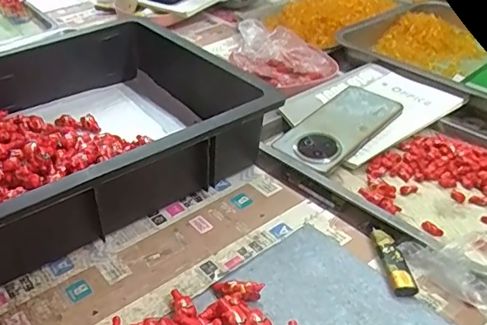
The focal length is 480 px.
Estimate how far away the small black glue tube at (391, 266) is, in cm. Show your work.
Edge pixels: (376, 228), (409, 296)
Actual size parallel to the image plane ≈ 6.7 cm
Size in pixels = sqrt((409 - 376)^2 + (296 - 228)^2) = 76 px
Distance from the camera = focal length * actual size / size in pixels = 480 * 6.7 / 76 = 42.3 cm
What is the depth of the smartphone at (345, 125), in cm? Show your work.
Edge pixels: (272, 145), (402, 106)
Actual size parallel to the image plane ≈ 16.2 cm
Size in pixels = sqrt((402 - 272)^2 + (145 - 106)^2) = 136 px
Distance from the camera = focal length * actual size / size in pixels = 480 * 16.2 / 136 = 57.2 cm
